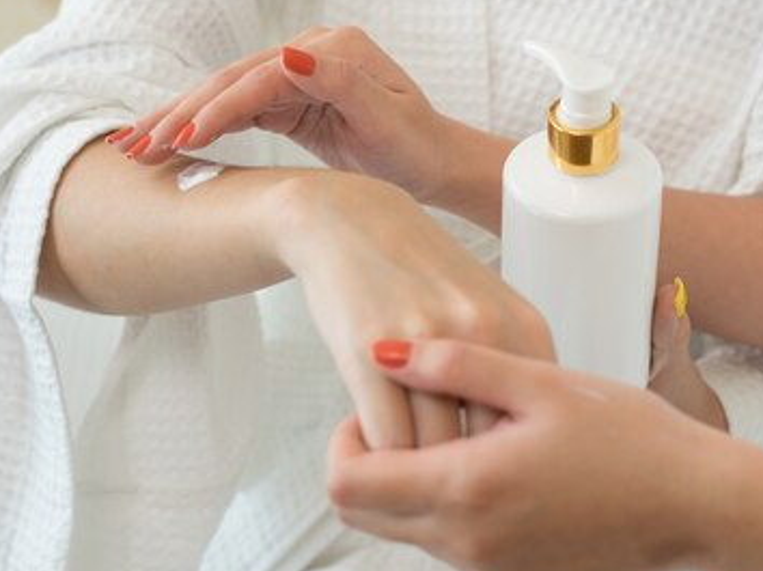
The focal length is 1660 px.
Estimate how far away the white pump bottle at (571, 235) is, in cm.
84.1
